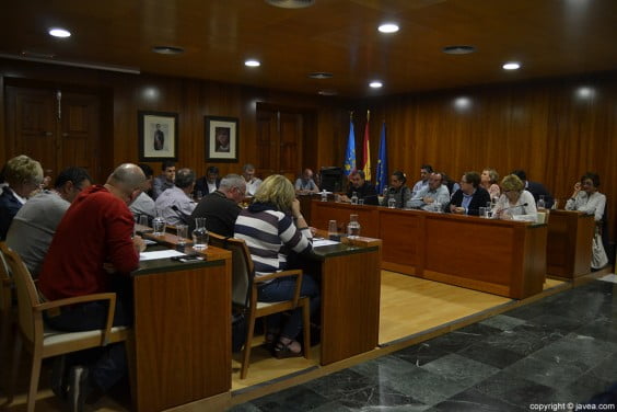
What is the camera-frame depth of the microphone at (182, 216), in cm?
472.7
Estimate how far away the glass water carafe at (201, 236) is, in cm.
316.6
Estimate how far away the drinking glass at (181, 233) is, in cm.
340.4
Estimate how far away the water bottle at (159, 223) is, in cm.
369.7
